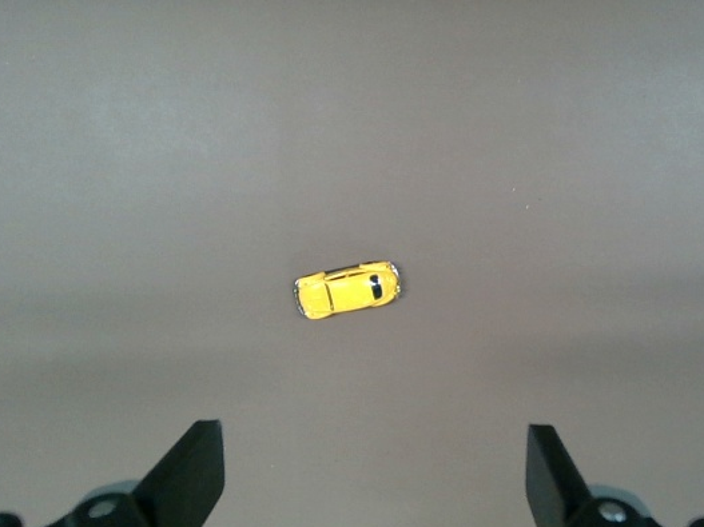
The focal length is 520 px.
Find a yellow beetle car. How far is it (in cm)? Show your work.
Location: (370, 284)
Opposite edges: (296, 300), (398, 278)
Size in pixels = sqrt((398 - 296)^2 + (300 - 278)^2) = 104 px
Real size: about 10.9 cm
Depth = focal length * real size / size in pixels = 520 * 10.9 / 104 = 54.5 cm
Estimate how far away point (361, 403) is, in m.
0.578
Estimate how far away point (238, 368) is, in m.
0.575
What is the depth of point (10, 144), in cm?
54.6
